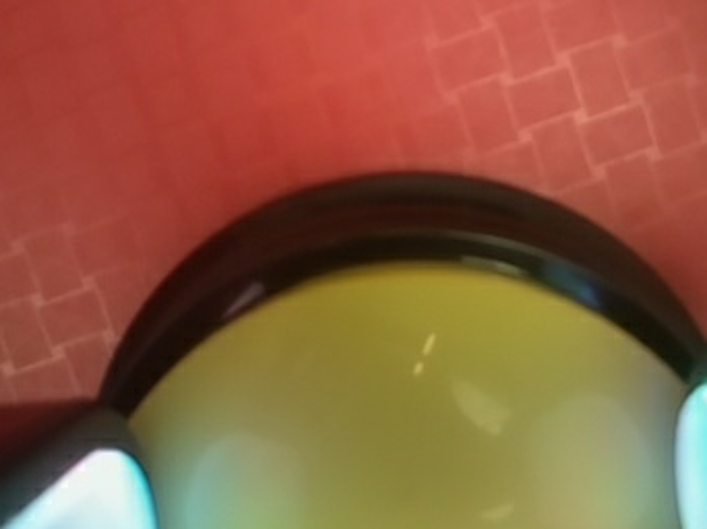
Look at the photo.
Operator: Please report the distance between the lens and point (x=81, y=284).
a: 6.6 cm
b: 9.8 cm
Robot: b
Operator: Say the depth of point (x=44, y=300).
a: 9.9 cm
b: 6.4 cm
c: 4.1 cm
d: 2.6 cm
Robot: a
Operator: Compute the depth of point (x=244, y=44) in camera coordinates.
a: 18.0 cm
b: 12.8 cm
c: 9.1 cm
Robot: c
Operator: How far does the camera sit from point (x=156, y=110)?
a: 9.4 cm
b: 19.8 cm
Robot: a
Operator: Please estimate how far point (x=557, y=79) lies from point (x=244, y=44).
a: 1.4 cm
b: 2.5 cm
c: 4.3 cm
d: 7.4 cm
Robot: c
